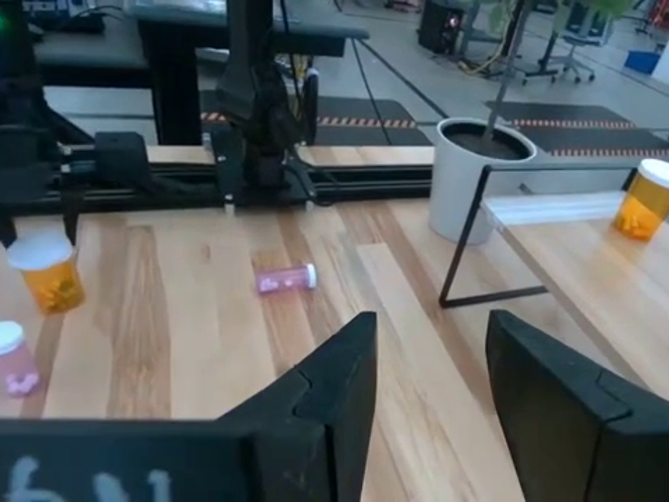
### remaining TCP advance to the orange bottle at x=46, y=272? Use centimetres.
26.3 centimetres more.

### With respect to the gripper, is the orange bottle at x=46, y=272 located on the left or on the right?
Left for the orange bottle at x=46, y=272.

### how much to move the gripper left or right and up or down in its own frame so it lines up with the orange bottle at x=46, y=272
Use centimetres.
Move 31.2 centimetres left and 9.8 centimetres down.

